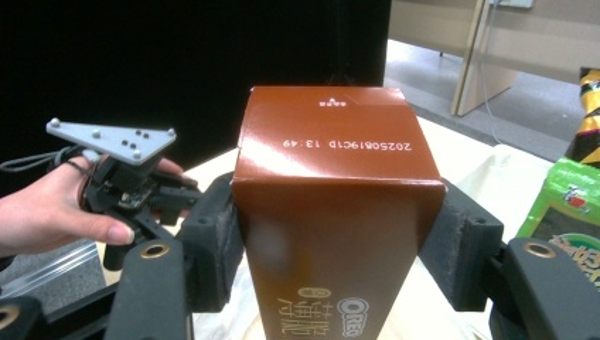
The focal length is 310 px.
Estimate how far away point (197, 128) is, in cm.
122.5
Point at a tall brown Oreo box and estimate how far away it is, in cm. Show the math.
Position in the image: (338, 187)
Opposite edges: (239, 213), (436, 213)
Apparent size = 436 - 239 = 197 px
Real size: about 5.2 cm
Depth = focal length * real size / apparent size = 310 * 5.2 / 197 = 8.2 cm
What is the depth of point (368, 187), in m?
0.075
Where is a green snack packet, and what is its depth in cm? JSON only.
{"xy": [561, 223], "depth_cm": 27.5}
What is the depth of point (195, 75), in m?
1.129
